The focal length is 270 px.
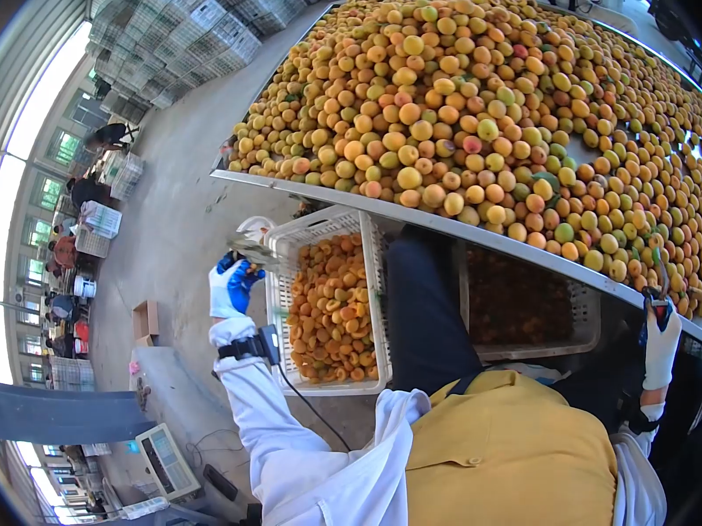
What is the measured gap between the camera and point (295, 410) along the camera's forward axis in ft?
3.117

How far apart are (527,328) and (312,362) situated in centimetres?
66.7

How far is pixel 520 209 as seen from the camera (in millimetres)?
425

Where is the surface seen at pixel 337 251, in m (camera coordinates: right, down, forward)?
(-0.048, -0.041, 0.938)

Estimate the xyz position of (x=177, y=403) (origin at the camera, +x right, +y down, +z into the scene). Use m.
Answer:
(-0.773, 0.625, 0.894)

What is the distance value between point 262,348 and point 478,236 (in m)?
0.413

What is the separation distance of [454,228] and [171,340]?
1.715 metres

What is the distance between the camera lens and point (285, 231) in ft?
2.866

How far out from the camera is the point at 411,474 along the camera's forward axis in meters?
0.200

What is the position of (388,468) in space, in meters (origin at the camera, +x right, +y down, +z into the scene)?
(0.036, 0.196, 0.200)

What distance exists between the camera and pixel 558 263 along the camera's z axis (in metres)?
0.350

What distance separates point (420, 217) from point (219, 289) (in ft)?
1.235

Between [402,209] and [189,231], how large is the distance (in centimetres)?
153.7

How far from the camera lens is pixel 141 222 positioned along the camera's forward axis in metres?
1.922

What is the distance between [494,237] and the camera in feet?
1.349

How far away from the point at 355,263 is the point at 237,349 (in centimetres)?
52.0

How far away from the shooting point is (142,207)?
1957 mm

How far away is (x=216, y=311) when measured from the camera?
40.8 centimetres
